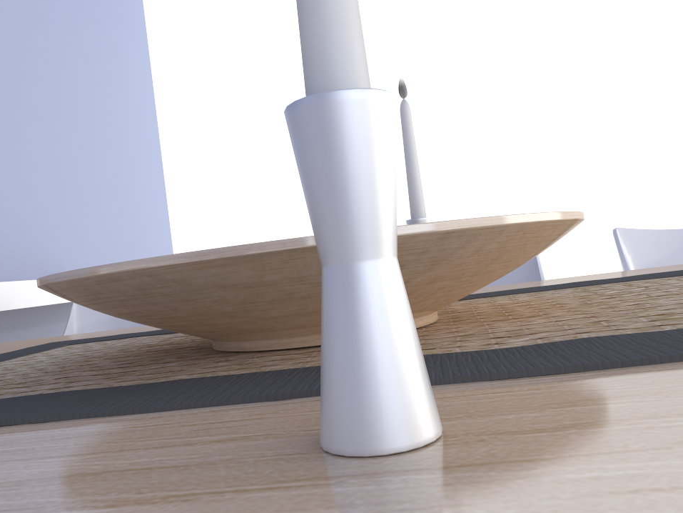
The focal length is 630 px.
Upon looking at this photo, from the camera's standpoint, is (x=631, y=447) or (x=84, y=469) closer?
(x=631, y=447)

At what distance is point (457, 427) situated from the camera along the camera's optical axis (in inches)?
9.2

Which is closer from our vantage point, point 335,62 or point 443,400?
point 335,62

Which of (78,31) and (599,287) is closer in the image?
(599,287)

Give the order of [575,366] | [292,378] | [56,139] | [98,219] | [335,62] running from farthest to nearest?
[98,219] → [56,139] → [292,378] → [575,366] → [335,62]

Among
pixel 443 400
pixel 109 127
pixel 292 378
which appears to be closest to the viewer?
pixel 443 400

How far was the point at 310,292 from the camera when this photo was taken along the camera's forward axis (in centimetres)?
42

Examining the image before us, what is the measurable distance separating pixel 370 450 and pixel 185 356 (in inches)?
15.1

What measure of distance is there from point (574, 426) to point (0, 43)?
2.45 metres

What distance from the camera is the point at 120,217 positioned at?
2844mm

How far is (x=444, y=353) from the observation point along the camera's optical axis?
1.28 feet

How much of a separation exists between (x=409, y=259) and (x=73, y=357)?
1.51ft

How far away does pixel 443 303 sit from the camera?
1.72 feet

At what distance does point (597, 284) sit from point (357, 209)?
655mm

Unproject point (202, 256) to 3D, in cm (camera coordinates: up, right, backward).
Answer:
(0, -8, -38)

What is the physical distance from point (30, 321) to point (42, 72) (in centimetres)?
95

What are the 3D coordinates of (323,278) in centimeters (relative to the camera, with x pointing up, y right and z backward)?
(-1, -1, -23)

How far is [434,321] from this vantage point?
0.57 m

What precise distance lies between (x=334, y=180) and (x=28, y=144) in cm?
235

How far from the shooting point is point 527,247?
1.54ft

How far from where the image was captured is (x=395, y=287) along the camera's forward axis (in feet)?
0.73

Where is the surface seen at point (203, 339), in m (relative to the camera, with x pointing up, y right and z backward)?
(-0.09, -0.16, -0.73)

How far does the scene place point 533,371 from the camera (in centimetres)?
30
